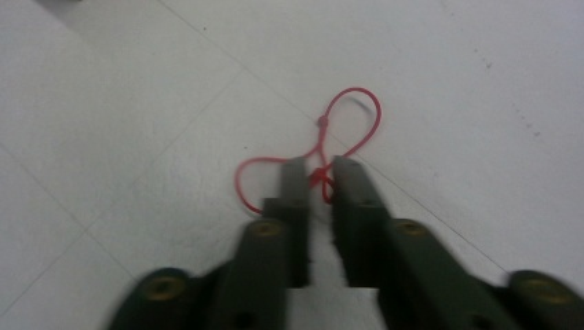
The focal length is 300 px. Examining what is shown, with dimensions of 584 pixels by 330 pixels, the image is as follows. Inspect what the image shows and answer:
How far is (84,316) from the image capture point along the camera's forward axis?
110mm

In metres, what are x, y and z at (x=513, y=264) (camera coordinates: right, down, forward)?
(0.087, 0.039, 0.116)

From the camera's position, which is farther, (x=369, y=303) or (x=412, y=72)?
(x=412, y=72)

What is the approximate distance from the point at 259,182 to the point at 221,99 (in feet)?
0.13

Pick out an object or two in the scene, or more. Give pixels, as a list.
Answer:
- thin red string (347, 127)

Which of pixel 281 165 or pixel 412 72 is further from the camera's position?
pixel 412 72

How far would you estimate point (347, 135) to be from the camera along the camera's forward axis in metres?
0.13

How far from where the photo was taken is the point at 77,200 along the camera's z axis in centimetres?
11.9

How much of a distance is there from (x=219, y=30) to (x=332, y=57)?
0.05 metres

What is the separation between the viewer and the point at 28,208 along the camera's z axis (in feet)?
0.39

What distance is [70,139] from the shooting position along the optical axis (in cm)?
12.5

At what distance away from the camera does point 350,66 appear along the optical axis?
0.13 m

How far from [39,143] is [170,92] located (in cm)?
5.8

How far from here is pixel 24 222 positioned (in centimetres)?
11.7

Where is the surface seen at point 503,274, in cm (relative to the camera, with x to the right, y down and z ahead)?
(8.2, 4.3, 11.5)

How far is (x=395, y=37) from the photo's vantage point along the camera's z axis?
0.452 feet

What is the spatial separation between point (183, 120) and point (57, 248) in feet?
0.23
